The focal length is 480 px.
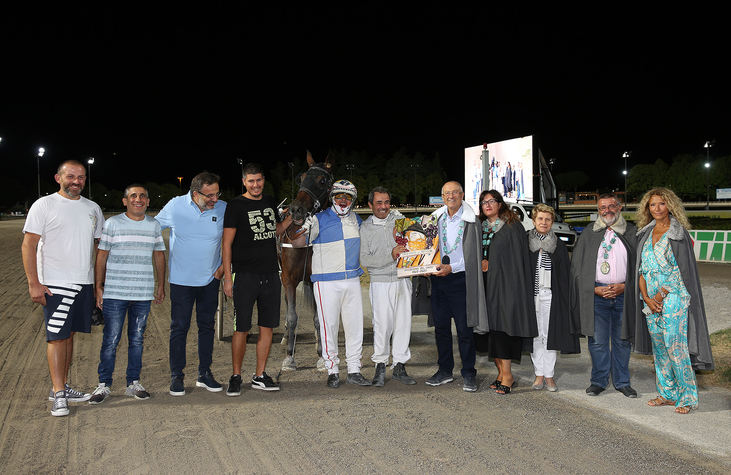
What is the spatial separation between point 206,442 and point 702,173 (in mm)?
89895

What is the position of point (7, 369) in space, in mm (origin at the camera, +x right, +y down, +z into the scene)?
(-3831, 1415, 5180)

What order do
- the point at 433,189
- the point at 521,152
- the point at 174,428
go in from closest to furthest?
the point at 174,428
the point at 521,152
the point at 433,189

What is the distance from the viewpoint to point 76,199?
439 centimetres

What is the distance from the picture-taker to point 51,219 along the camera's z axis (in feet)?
13.7

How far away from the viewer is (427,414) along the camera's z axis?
4.05m

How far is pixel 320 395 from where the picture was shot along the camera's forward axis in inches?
180

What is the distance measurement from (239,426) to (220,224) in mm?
1919

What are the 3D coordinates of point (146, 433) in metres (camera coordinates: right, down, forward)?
(-1.64, 1.47, 3.61)

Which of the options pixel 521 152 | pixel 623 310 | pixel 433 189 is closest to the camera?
pixel 623 310

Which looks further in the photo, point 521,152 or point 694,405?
point 521,152

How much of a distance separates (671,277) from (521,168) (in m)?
16.8

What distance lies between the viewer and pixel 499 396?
14.8ft

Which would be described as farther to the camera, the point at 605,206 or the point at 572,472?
the point at 605,206

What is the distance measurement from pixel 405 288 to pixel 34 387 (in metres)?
3.70

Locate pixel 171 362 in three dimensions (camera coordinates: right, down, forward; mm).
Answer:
(-1847, 1187, 4598)

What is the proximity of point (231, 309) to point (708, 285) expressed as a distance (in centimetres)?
977

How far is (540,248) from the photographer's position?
185 inches

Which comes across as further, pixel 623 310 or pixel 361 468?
pixel 623 310

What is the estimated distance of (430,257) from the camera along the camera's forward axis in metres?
4.73

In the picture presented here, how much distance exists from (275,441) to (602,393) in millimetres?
3081

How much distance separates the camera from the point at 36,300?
13.2 feet

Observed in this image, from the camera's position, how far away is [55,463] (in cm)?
313
